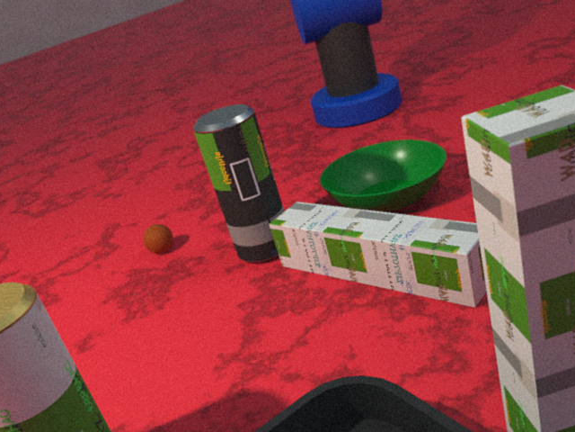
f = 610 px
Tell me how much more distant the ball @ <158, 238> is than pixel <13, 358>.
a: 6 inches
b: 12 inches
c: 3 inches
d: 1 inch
b
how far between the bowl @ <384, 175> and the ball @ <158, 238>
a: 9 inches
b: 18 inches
a
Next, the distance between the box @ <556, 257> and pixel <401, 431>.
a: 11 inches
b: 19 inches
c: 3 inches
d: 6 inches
d
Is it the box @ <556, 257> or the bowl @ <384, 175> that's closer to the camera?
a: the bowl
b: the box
b
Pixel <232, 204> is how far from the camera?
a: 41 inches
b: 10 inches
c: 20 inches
c
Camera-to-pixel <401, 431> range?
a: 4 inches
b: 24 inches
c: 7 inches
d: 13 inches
d
